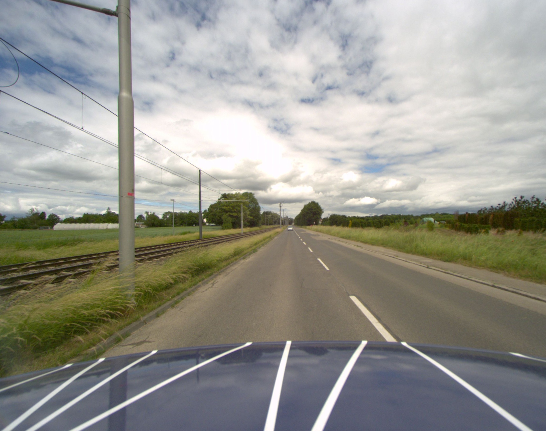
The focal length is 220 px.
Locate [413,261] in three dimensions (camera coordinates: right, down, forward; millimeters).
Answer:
(6401, 2066, 9572)

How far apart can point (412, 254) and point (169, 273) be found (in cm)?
1131

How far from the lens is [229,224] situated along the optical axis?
7883cm

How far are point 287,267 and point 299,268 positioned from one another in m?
0.61

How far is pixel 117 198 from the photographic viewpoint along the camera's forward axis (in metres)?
4.01

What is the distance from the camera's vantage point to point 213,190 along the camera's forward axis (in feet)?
122

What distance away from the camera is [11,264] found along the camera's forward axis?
13058 millimetres

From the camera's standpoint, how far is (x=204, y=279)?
7.10 metres

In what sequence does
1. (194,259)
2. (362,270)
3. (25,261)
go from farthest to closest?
(25,261) > (362,270) > (194,259)

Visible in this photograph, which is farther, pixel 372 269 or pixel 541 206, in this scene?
pixel 541 206

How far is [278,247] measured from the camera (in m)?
18.3

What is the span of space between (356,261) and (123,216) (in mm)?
9169

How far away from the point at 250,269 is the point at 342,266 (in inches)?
151

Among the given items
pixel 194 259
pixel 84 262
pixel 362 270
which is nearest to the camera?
pixel 194 259

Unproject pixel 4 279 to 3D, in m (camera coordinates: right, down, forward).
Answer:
(-9.72, 2.38, 8.82)

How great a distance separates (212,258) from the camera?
7885 millimetres

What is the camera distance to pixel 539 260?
609 cm

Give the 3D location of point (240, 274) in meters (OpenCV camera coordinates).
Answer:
(-1.16, 2.18, 8.20)

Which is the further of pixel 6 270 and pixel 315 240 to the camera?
pixel 315 240

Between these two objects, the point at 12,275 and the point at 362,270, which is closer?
the point at 362,270

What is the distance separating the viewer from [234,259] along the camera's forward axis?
11675 millimetres

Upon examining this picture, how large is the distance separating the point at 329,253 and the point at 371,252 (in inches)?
110

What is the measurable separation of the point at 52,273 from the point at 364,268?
40.9 feet
